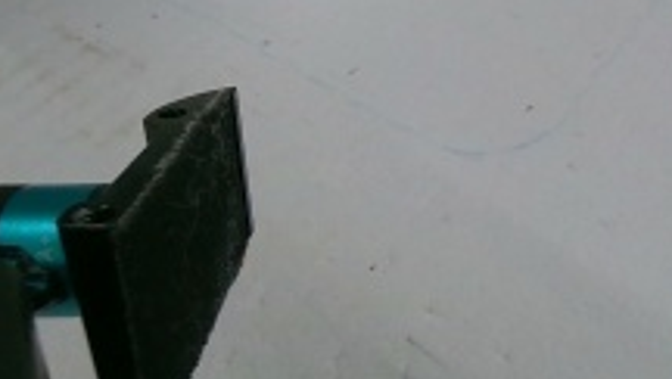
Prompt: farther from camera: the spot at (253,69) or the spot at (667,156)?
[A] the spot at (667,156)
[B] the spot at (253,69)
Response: B

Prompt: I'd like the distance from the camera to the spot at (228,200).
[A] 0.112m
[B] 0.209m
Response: A

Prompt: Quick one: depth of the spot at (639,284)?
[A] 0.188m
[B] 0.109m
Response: A

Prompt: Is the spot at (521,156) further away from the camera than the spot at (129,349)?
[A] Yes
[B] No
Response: A

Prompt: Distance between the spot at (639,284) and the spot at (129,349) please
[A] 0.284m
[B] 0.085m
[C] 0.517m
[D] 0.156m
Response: D

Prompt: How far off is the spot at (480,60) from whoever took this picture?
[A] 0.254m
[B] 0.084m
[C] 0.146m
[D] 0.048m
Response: A

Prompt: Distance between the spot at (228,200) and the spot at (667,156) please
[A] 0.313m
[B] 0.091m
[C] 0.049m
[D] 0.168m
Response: D

